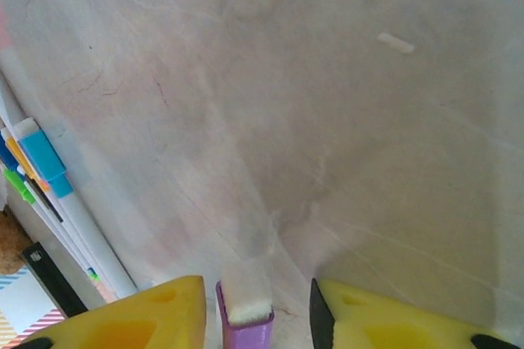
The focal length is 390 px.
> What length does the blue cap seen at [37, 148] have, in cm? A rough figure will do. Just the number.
4
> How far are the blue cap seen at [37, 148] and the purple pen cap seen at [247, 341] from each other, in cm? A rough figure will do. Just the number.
15
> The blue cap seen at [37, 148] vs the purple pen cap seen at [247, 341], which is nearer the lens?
purple pen cap
